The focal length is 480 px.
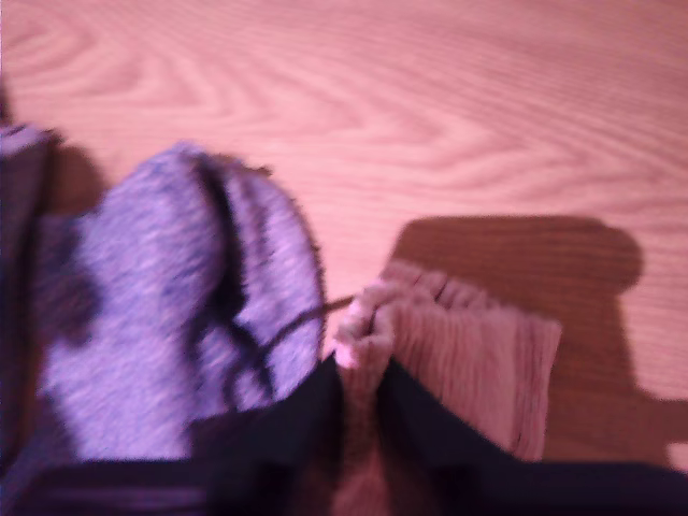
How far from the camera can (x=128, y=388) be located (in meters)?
0.163

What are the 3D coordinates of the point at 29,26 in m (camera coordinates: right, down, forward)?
(-0.151, -0.110, 0.227)

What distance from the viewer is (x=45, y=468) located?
166mm

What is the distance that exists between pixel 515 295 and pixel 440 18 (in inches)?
5.06

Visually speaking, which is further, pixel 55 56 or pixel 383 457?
pixel 55 56

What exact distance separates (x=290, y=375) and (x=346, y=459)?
7.4 centimetres

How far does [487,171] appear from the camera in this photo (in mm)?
205

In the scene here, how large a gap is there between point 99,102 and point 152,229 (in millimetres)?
104

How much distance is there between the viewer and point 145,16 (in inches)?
8.89

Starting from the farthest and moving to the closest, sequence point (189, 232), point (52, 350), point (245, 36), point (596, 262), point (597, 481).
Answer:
point (245, 36)
point (596, 262)
point (52, 350)
point (189, 232)
point (597, 481)

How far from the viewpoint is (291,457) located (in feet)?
0.253

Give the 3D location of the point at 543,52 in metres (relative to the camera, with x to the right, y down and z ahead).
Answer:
(0.085, -0.092, 0.216)

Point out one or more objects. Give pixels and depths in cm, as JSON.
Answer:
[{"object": "fluffy pink-white sock", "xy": [463, 366], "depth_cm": 14.6}]

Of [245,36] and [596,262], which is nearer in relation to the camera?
[596,262]

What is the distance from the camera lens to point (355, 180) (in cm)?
20.6

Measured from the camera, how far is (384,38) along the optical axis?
220 millimetres

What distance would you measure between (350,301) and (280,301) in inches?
1.14

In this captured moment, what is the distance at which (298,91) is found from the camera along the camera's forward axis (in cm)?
21.6
